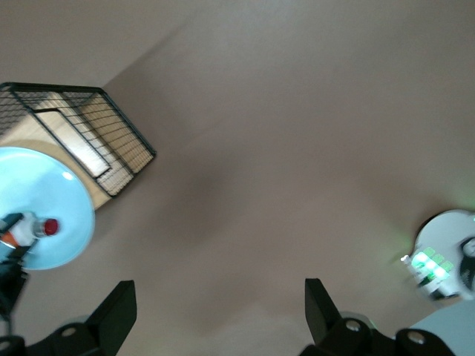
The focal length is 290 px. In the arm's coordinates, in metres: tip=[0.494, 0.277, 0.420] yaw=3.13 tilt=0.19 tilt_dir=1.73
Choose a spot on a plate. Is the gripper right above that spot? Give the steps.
Plate: at (53, 195)
Spot straight below the gripper: (224, 144)
Offset right in the picture ≈ -0.242 m
Offset up in the picture ≈ -0.035 m
Picture right, in the arm's axes = (cos(yaw), sin(yaw)) = (cos(3.13), sin(3.13)) = (-1.000, 0.012)
Picture up, in the arm's axes = (-sin(yaw), cos(yaw)) = (-0.012, -1.000)
Move = offset right · picture right + offset up · picture up = -0.242 · (-1.000, 0.012) + (-0.035) · (-0.012, -1.000) = (0.242, 0.032) m
New position = tip + move = (0.494, 0.277) + (0.242, 0.032) = (0.736, 0.309) m
Distance to move = √(0.242² + 0.032²) = 0.244 m
Lined up (within 0.02 m)? 0.244 ≥ 0.02, so no
